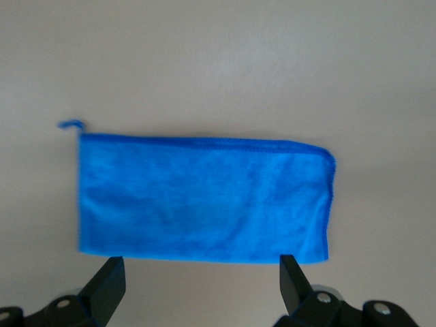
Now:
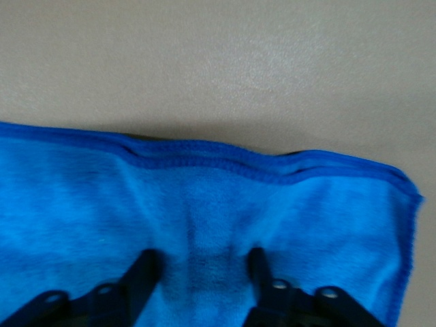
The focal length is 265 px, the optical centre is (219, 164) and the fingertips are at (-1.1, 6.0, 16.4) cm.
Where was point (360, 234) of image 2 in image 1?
[309, 181]
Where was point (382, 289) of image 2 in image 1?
[321, 209]
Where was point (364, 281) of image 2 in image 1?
[312, 204]
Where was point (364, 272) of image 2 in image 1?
[312, 199]
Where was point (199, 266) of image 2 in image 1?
[227, 198]
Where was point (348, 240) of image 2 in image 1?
[304, 184]
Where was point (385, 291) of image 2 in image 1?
[322, 210]
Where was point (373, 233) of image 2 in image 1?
[316, 180]
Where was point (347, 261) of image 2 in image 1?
[304, 194]
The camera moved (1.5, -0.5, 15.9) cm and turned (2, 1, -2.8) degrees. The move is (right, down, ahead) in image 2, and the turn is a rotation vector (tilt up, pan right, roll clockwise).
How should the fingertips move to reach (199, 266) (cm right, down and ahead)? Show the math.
Match in image 1: (227, 198)
Lens distortion: small
Corrected for the turn = (227, 198) rotated by (-2, -1, 2.8) degrees = (220, 208)
Parallax in y = 208 - 266 = -58 px
Pixels from centre = 208 - 164 = 44 px
Depth = (focal length * move down - pixels from centre * move ahead) / parallax = (265 * (-0.5) - 44 * 15.9) / (-58) = (-132.5 - 699.6) / (-58) = -832.1 / (-58) = 14.3 cm
Right of the camera = (x - centre x) * depth / focal length = (199 - 219) * 14.3 / 265 = -1.1 cm
Down from the camera = (y - centre y) * depth / focal length = (266 - 164) * 14.3 / 265 = 5.5 cm
From the fingertips = (right, down, depth) - fingertips = (-1.1, 5.5, 14.3) - (-1.1, 6.0, 16.4) = (0.0, -0.5, -2.1) cm
Is that point where the fingertips would close? yes
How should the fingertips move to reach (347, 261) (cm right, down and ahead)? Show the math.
Match in image 1: (304, 194)
Lens distortion: small
Corrected for the turn = (304, 194) rotated by (-2, -1, 2.8) degrees = (298, 207)
Parallax in y = 207 - 261 = -54 px
Pixels from centre = 207 - 164 = 43 px
Depth = (focal length * move down - pixels from centre * move ahead) / parallax = (265 * (-0.5) - 43 * 15.9) / (-54) = (-132.5 - 683.7) / (-54) = -816.2 / (-54) = 15.1 cm
Right of the camera = (x - centre x) * depth / focal length = (347 - 219) * 15.1 / 265 = 7.3 cm
Down from the camera = (y - centre y) * depth / focal length = (261 - 164) * 15.1 / 265 = 5.5 cm
From the fingertips = (right, down, depth) - fingertips = (7.3, 5.5, 15.1) - (-1.1, 6.0, 16.4) = (8.4, -0.5, -1.3) cm
Is that point where the fingertips would close? no
